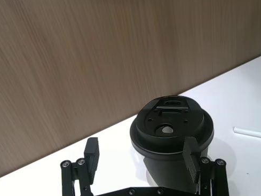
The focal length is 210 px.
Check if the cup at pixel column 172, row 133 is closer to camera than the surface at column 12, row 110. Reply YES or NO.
YES

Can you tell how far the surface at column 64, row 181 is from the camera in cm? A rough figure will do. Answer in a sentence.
It's 14 centimetres away.

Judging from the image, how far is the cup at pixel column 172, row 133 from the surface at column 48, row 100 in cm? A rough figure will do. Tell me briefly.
Roughly 23 centimetres in a straight line.

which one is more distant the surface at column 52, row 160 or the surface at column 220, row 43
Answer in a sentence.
The surface at column 220, row 43 is further away.

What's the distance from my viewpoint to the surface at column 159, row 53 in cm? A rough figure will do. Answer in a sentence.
It's 41 centimetres away.

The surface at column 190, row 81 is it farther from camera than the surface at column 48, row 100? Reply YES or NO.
YES

